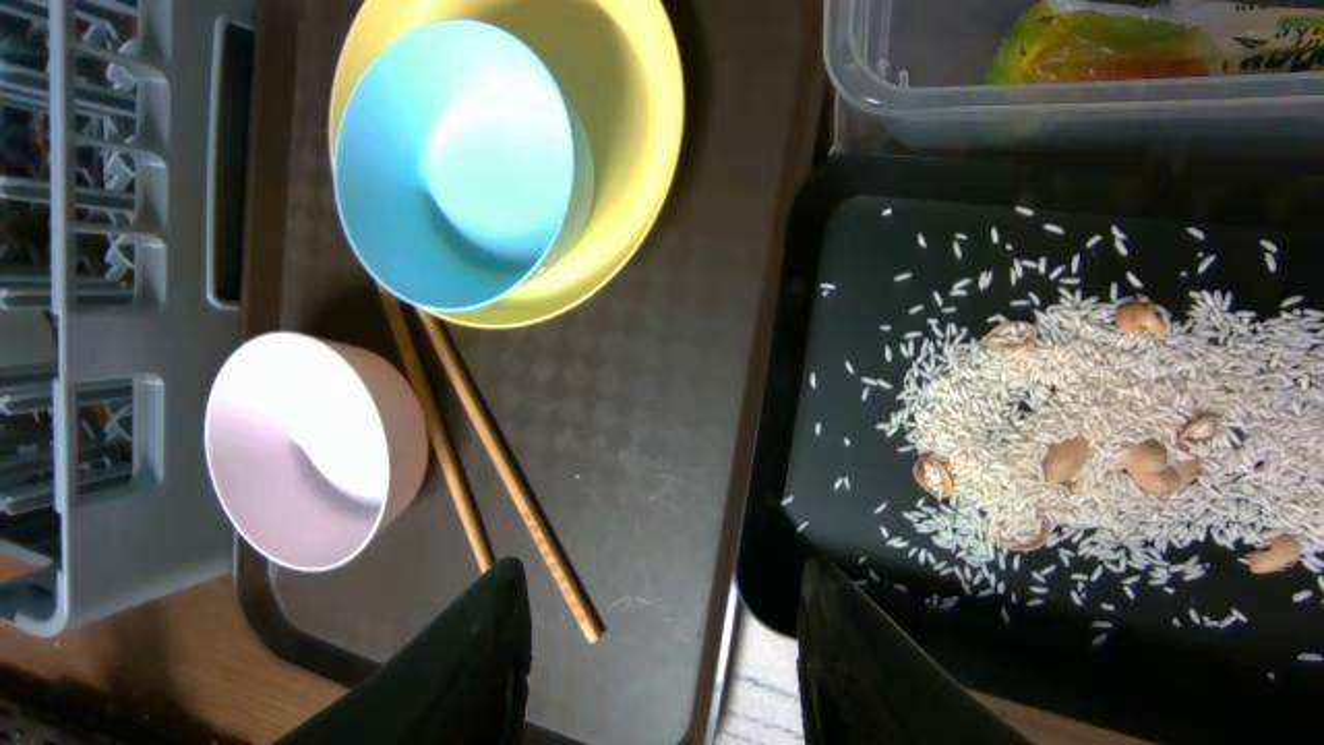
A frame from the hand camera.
Could a parallel gripper set to 21 centimetres close around the blue bowl? Write 1 for yes and 0 for no. 1
Compare the depth of the blue bowl and the black tray near column 1169, row 683. Which is farther? Reply in plain English. Of the pair the blue bowl and the black tray near column 1169, row 683, the one farther out is the blue bowl.
